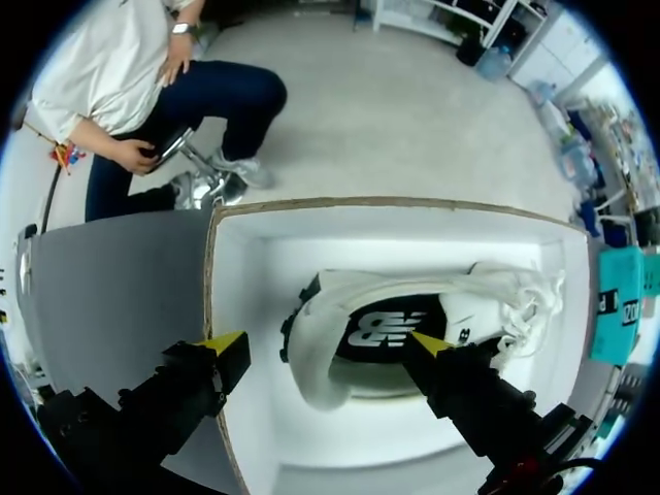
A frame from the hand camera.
1. Compared with the surface at column 308, row 226, is the surface at column 473, row 95 closer to the camera? (yes/no)
No.
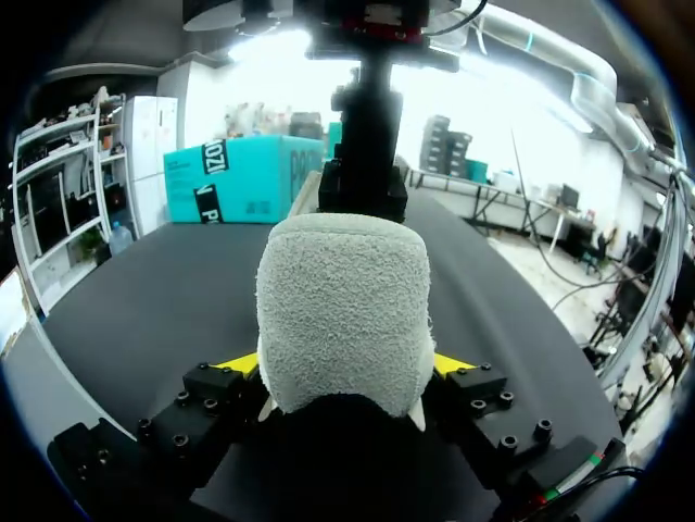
2. Compared with the surface at column 471, row 220, is the surface at column 283, row 111 closer to the camera? (yes/no)
Yes.
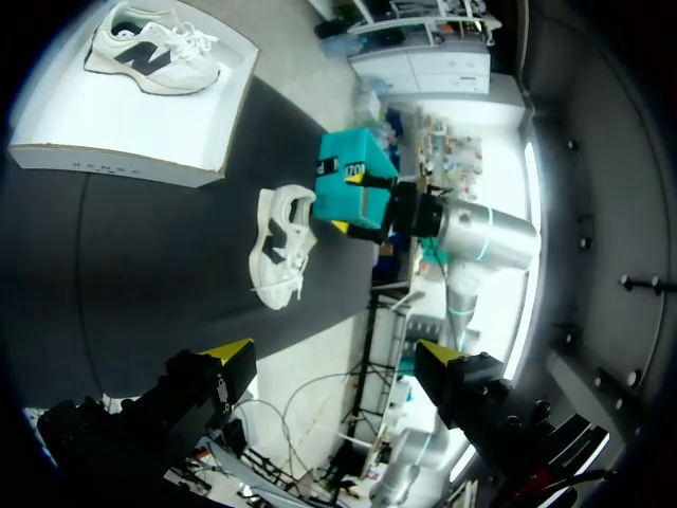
3. Compared with the surface at column 390, row 433, is the surface at column 509, row 148 closer to the camera? (yes/no)
Yes.
